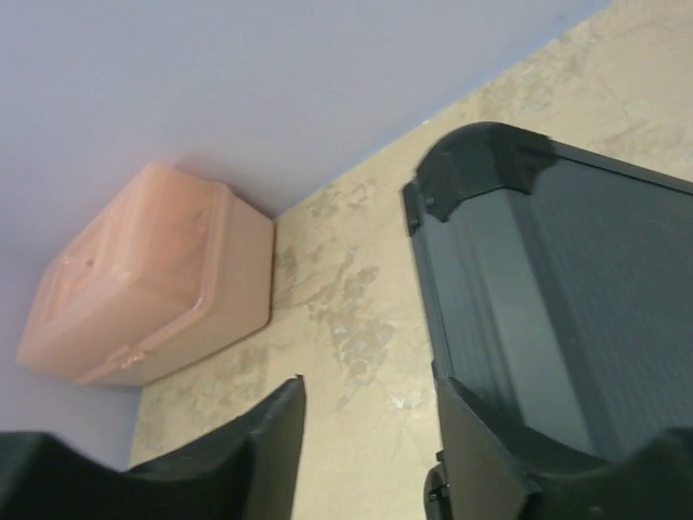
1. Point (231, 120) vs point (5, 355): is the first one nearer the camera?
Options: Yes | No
Yes
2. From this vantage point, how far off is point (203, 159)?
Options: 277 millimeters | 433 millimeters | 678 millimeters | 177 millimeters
678 millimeters
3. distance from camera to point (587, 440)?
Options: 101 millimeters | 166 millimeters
101 millimeters
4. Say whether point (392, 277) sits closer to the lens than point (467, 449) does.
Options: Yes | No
No
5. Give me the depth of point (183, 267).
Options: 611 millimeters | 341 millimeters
611 millimeters
